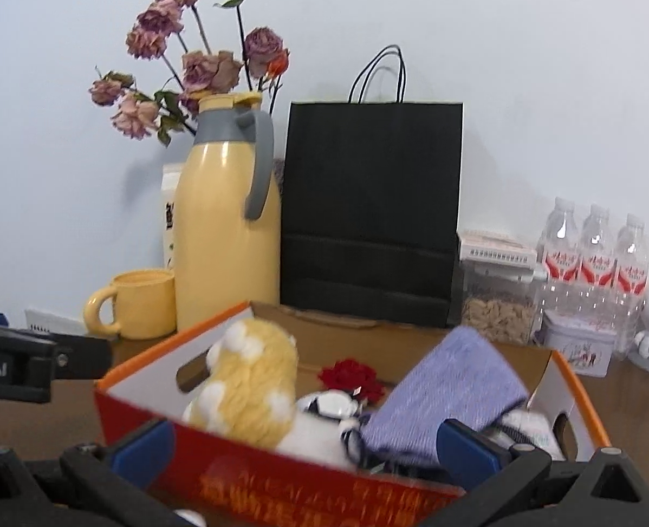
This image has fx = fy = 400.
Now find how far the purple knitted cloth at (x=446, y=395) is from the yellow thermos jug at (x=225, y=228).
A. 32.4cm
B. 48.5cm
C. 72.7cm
A
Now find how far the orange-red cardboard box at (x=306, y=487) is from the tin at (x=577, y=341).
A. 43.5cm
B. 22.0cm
A
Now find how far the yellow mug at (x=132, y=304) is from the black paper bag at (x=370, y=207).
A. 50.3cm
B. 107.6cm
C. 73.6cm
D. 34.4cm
D
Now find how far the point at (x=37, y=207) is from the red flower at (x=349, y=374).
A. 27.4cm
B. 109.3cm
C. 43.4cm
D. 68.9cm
B
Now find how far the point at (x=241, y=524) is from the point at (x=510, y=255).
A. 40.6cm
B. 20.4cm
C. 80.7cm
A
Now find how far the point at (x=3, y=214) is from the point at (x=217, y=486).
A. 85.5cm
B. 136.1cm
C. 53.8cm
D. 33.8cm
B
